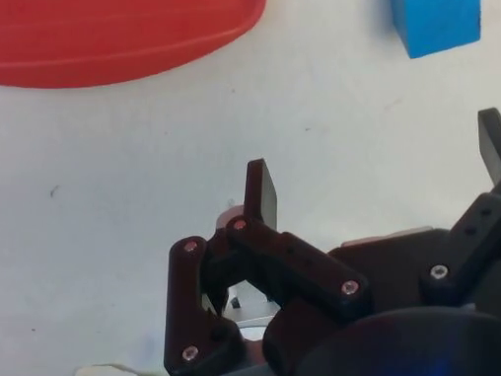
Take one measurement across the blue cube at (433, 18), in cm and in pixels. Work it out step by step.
Actual size ≈ 6.3 cm
Edges: (392, 18), (480, 18)
Apparent size = 480 - 392 = 88 px
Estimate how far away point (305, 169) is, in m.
0.54
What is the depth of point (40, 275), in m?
0.60
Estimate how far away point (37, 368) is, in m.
0.72
